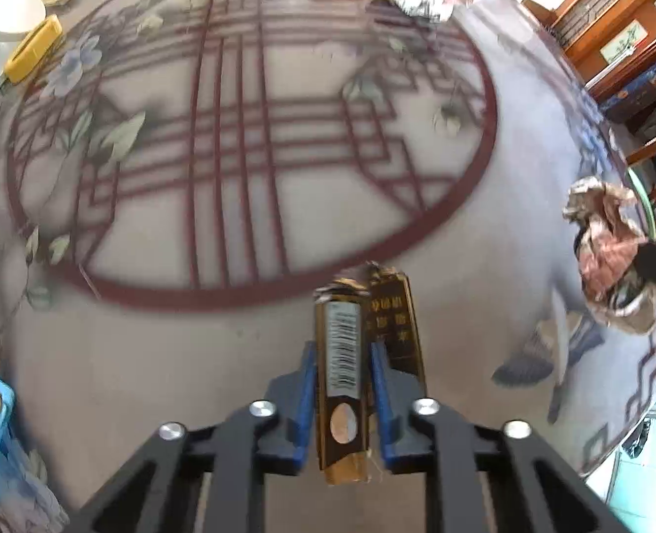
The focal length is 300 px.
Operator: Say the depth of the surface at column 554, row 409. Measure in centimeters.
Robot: The depth is 15.0 centimeters.
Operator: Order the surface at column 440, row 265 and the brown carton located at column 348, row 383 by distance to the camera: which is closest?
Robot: It looks like the brown carton located at column 348, row 383 is nearer.
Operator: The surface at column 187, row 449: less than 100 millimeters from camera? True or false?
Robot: True.
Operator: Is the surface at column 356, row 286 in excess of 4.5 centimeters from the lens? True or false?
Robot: True.
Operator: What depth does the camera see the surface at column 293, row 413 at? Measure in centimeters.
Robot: It's 8.1 centimeters away.
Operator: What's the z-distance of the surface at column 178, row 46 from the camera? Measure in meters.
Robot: About 0.163 meters from the camera.
